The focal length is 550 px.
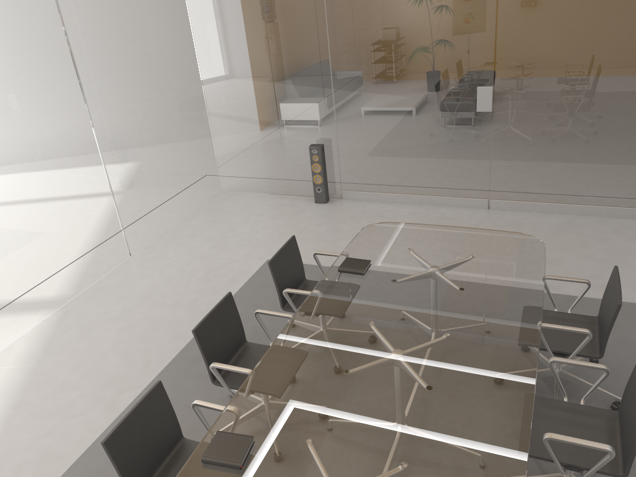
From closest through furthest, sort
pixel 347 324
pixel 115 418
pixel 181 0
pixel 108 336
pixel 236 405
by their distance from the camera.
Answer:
pixel 236 405 < pixel 347 324 < pixel 115 418 < pixel 108 336 < pixel 181 0

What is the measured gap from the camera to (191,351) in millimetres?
4272

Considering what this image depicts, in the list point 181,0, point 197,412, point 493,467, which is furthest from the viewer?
point 181,0

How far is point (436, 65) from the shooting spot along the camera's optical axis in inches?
218

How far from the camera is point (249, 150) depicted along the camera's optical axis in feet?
22.6

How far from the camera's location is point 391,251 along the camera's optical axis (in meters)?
3.88

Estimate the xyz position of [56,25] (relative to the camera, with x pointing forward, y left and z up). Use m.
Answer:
(4.76, 2.26, 1.84)

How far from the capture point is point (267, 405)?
2.64 meters

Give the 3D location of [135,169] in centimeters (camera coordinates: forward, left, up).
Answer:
(581, 192, 72)

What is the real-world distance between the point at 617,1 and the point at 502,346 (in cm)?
358

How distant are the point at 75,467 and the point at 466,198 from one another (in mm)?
4511

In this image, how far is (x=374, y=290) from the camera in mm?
3445

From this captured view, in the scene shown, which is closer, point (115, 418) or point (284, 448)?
point (284, 448)

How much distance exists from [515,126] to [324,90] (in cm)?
208

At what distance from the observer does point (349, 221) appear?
6.10 meters

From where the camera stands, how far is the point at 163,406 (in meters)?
2.77

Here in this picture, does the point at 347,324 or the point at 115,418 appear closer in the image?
the point at 347,324

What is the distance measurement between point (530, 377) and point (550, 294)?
3.62 feet

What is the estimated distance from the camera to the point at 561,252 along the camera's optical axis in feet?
16.5

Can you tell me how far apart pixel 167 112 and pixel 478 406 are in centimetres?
493

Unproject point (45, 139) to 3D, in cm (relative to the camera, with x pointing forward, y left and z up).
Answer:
(476, 235, 86)

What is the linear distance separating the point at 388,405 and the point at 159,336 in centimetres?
252

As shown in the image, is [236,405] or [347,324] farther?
[347,324]
